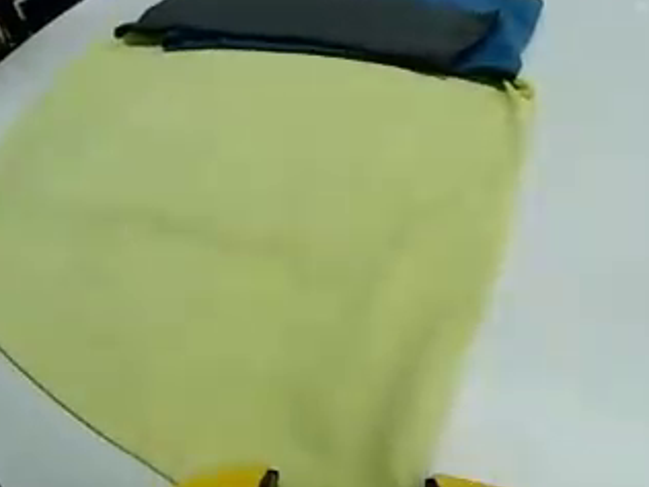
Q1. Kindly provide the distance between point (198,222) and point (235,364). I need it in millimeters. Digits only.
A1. 71

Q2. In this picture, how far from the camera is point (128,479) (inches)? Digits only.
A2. 4.9

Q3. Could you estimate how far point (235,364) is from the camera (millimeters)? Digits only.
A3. 145

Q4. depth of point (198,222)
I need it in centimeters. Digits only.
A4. 18.7

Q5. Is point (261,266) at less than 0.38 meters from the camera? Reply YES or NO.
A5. YES.

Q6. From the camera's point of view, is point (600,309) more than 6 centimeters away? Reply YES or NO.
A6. YES.

